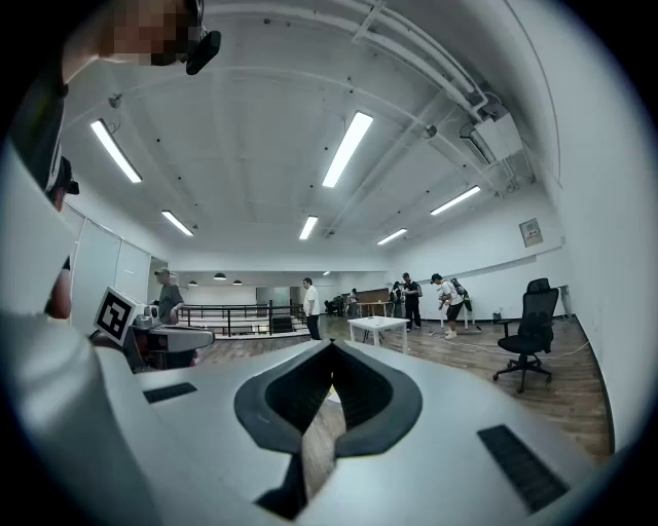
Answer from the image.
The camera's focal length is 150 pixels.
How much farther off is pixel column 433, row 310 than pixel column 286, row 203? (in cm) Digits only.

72

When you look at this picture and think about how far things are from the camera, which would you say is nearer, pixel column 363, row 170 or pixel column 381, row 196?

pixel column 363, row 170

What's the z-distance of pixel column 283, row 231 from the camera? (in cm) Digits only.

504

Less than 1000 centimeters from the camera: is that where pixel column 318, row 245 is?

yes

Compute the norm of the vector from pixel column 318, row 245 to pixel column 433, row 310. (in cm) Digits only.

457

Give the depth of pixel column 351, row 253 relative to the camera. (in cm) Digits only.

584

